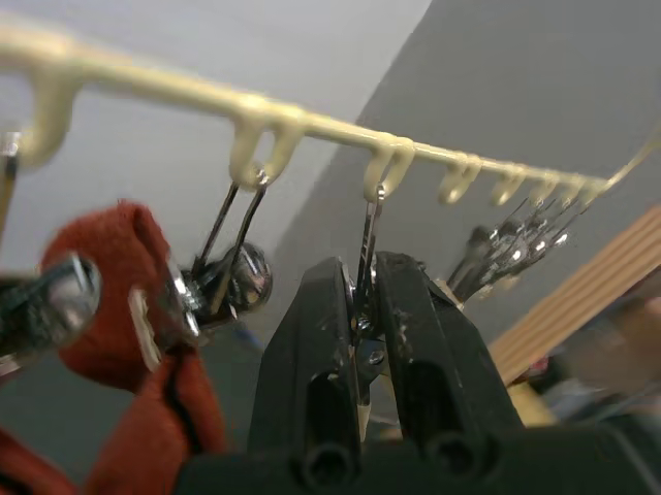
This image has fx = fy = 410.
<question>Which is farther from the spot the photo was taken from, the clip near (369,240) or pixel (257,420)?</question>
<answer>The clip near (369,240)</answer>
<question>Depth check: is pixel (216,473) in front of pixel (407,293) from the camera's point of view? (Y/N)</question>
<answer>Y</answer>
<question>please estimate depth for pixel (337,383)
(in cm)</question>
<answer>Roughly 6.5 cm</answer>
<question>How far does pixel (533,443) lie from the point of view of this shot, in cm?</question>
<answer>Roughly 4.7 cm</answer>
<question>What depth does the camera see pixel (340,386) at, in cm?</question>
<answer>Roughly 6.5 cm</answer>
